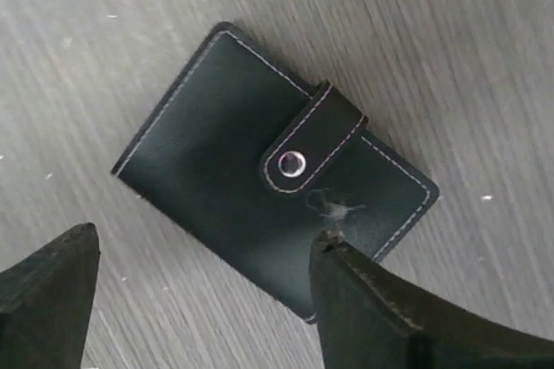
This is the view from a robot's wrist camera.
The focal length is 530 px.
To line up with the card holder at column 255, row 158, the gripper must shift right.
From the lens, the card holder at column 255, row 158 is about 19.7 centimetres away.
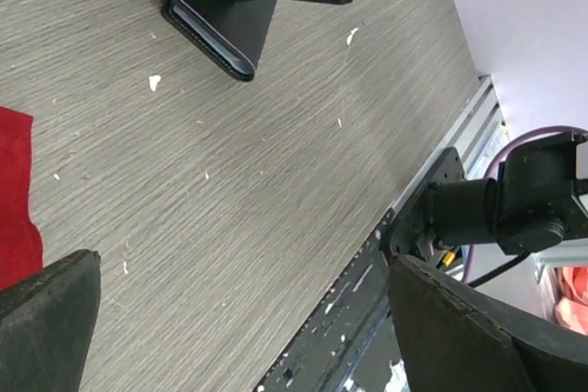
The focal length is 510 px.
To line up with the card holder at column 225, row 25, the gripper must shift left.
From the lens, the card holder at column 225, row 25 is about 31.3 centimetres away.
